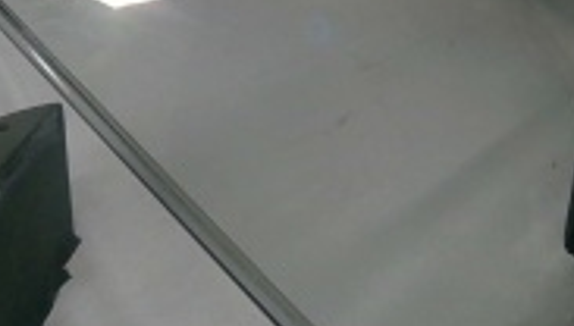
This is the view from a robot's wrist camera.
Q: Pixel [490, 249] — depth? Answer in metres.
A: 0.167 metres
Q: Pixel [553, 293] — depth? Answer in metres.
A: 0.171 metres
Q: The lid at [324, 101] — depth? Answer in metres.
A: 0.160 metres
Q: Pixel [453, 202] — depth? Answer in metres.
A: 0.168 metres
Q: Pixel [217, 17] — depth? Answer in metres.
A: 0.155 metres
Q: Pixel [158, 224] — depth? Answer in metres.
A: 0.123 metres
